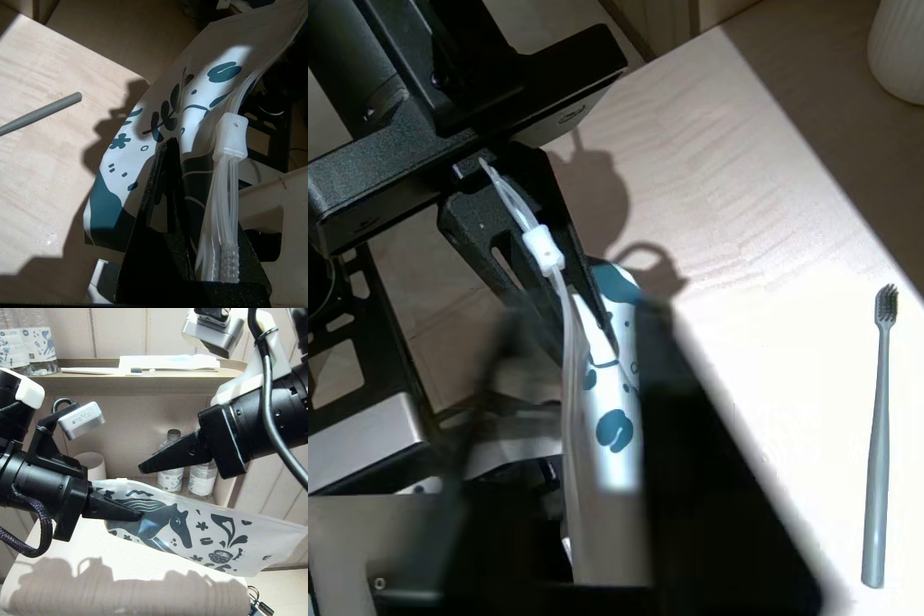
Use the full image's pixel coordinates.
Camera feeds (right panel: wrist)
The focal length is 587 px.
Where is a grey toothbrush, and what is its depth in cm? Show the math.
Location: (876, 433)
Endpoints: (872, 588), (887, 285)
Apparent size = √((887 − 872)² + (588 − 285)²) = 303 px
Physical size ≈ 17.9 cm
Distance from the camera = focal length × physical size / apparent size = 587 × 17.9 / 303 = 34.7 cm
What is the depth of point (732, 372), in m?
0.383
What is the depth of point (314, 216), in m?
0.153
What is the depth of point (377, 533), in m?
0.367
